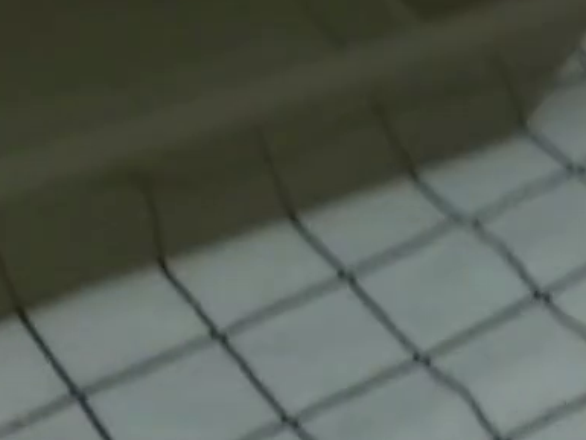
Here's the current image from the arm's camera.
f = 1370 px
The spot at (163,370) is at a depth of 406 mm.
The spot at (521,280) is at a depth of 444 mm.
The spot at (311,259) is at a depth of 444 mm.
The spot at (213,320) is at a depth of 423 mm.
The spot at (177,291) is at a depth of 430 mm.
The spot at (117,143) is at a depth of 348 mm.
